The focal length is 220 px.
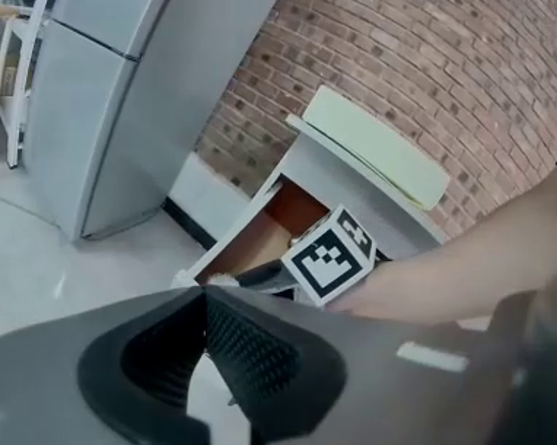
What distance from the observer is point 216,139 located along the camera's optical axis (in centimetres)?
94.8

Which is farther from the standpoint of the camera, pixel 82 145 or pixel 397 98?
pixel 397 98

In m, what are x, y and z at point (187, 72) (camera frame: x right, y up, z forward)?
(-0.248, 0.448, 0.517)

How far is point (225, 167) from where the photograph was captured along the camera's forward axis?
0.991 m

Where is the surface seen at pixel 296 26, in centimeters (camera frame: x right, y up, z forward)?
(13.2, 77.8, 71.4)

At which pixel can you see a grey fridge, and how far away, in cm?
[168,31], 34.8 cm

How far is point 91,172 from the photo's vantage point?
452mm

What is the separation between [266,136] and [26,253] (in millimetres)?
1048

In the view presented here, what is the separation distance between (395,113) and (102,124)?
3.249 feet

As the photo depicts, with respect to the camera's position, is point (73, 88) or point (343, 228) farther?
point (73, 88)

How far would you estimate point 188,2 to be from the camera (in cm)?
33.0

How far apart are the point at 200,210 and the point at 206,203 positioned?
0.055m

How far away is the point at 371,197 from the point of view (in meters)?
0.376

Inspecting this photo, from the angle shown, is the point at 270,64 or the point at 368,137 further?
the point at 270,64

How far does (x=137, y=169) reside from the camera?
2.138 ft

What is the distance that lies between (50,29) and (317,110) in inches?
34.27

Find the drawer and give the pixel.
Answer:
(257, 234)

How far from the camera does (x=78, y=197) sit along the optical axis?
0.480 meters

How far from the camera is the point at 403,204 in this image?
33.7 centimetres
